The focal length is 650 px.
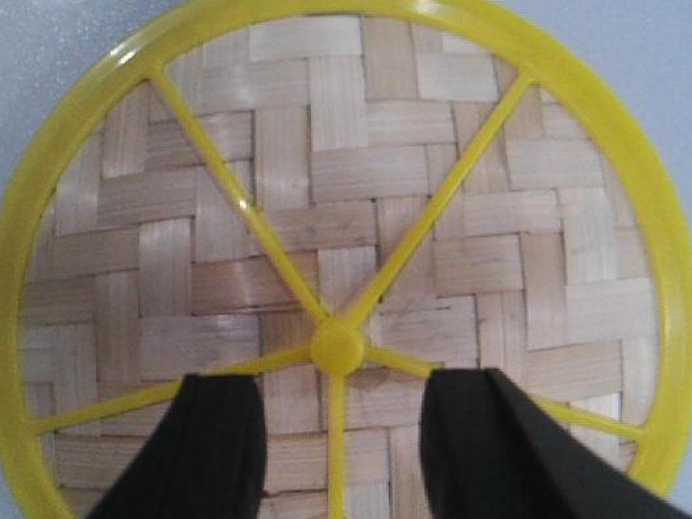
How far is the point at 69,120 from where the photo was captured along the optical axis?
194mm

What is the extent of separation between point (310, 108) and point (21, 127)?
0.332 feet

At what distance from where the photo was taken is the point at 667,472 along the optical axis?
20.0cm

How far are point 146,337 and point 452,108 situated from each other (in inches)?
4.32

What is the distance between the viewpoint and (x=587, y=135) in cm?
19.5

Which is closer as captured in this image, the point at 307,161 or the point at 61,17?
the point at 307,161

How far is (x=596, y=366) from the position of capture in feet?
0.63

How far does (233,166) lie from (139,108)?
0.115 ft

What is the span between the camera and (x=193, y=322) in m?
0.18

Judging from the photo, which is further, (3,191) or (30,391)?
(3,191)

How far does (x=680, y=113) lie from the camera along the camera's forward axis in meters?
0.22

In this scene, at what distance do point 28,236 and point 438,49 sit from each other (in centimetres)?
13.4

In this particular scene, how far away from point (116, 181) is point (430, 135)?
9.2cm

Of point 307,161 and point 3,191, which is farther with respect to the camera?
point 3,191

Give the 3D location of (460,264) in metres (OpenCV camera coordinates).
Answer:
(0.032, 0.001, 0.182)

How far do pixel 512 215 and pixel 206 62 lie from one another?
0.10 metres

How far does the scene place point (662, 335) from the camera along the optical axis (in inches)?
7.76

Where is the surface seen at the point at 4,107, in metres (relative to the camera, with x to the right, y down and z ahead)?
(-0.113, -0.051, 0.214)

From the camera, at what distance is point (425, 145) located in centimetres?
18.6

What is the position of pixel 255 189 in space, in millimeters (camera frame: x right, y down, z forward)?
(-26, -20, 182)

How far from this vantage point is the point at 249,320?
0.584 feet
